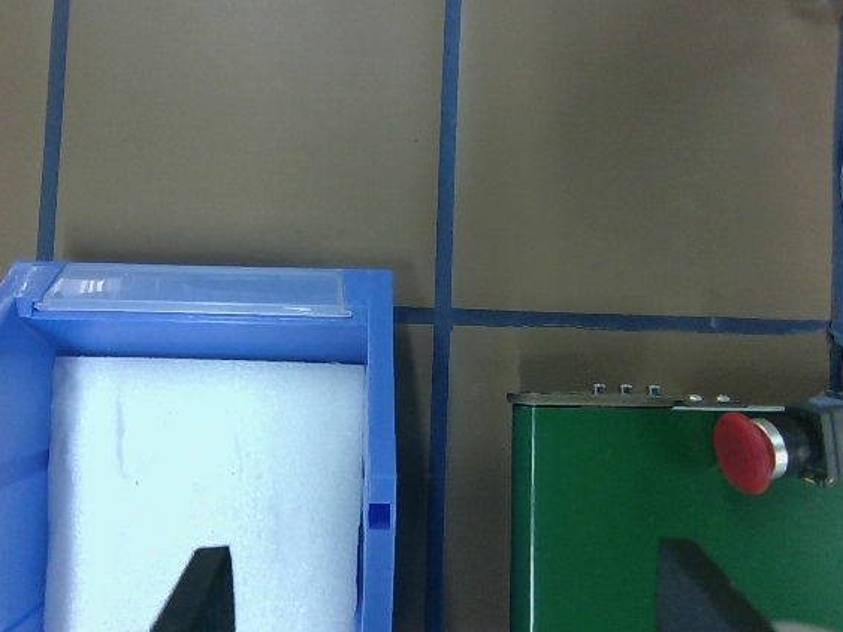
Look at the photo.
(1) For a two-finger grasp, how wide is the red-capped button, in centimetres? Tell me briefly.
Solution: Looks like 2.8 cm.
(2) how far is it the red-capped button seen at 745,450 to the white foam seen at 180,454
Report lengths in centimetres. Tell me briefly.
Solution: ~29.1 cm
